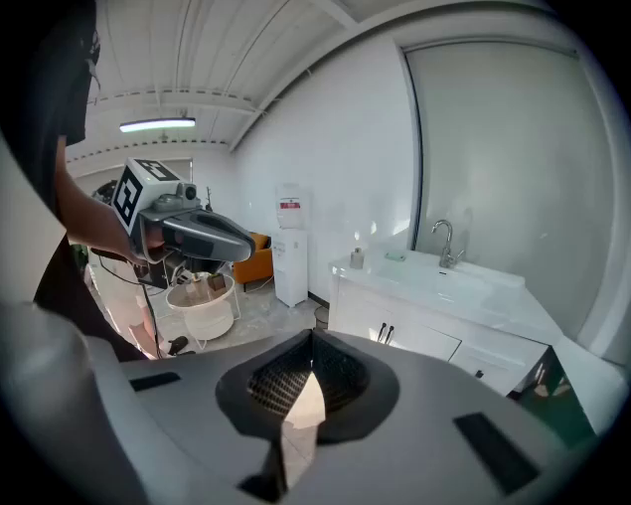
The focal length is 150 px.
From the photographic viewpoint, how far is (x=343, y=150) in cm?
103.4

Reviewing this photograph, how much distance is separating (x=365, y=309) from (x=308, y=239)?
1022mm

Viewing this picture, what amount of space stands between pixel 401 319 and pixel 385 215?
661 millimetres

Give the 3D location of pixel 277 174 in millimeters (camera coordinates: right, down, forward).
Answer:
(-481, -994, 1762)

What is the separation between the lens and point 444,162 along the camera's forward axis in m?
0.674

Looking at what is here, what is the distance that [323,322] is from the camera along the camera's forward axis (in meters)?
1.053

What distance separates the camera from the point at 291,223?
146.7 cm

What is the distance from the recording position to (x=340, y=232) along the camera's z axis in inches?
48.01

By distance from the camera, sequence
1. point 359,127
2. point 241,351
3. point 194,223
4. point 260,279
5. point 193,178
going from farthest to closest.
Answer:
point 193,178 > point 260,279 > point 359,127 > point 194,223 > point 241,351

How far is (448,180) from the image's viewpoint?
2.253 ft

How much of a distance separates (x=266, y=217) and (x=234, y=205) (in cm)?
214.7

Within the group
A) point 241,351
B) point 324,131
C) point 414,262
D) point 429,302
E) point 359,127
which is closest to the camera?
point 241,351

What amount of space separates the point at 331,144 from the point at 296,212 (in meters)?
0.689

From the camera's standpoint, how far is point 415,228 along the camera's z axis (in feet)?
2.928

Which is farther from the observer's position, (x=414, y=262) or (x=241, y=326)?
(x=241, y=326)

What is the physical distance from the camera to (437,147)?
675mm

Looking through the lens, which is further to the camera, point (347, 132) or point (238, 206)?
point (238, 206)

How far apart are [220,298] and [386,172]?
147.3 centimetres

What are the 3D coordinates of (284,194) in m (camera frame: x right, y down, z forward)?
(-0.296, -0.559, 1.376)

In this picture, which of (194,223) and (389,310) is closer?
(194,223)

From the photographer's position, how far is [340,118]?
975 millimetres

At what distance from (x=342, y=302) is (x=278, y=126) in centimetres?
216.5

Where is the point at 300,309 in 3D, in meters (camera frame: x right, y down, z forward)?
(-0.160, 0.612, 1.545)
